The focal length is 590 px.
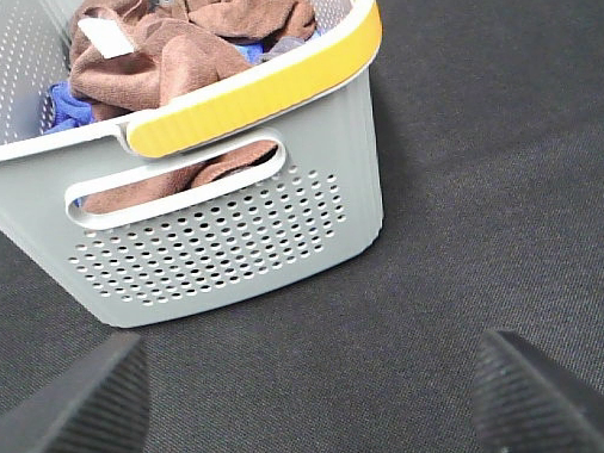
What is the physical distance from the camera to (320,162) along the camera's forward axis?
13.72 inches

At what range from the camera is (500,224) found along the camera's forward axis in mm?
429

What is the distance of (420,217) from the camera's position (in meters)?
0.448

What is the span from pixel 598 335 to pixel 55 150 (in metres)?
0.327

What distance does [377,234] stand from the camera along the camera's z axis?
435 mm

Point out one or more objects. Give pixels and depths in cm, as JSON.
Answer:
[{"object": "grey basket", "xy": [228, 240], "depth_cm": 37.4}, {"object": "brown towel", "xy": [162, 61], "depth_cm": 40.8}]

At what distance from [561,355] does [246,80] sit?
0.826 feet

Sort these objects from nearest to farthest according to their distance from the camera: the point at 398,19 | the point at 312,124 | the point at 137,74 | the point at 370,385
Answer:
the point at 312,124 → the point at 370,385 → the point at 137,74 → the point at 398,19

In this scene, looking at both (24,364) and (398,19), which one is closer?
(24,364)

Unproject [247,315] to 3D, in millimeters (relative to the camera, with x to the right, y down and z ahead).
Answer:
(-39, 64, 428)

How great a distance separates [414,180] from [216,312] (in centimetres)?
18.7

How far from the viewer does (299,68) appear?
0.913ft

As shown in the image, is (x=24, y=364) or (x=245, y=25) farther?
(x=245, y=25)

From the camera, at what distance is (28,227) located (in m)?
0.331

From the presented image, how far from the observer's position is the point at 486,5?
1.947ft

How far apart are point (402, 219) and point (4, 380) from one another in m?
0.317

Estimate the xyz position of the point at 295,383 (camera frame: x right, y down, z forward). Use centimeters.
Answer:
(-0.4, 10.3, 38.8)

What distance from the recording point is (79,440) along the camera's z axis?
8.9 centimetres
